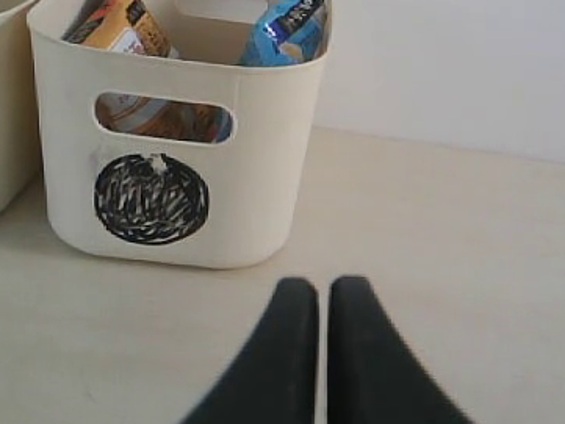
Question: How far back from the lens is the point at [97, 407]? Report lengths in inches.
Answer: 15.6 in, roughly.

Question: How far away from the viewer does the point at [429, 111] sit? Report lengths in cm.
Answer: It's roughly 68.2 cm from the lens.

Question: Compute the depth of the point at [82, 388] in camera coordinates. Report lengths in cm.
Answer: Around 40.5 cm.

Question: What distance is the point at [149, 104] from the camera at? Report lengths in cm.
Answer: 49.3 cm or so.

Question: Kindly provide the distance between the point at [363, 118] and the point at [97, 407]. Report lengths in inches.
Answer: 15.1 in or so.

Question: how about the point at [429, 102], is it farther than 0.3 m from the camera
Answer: Yes.

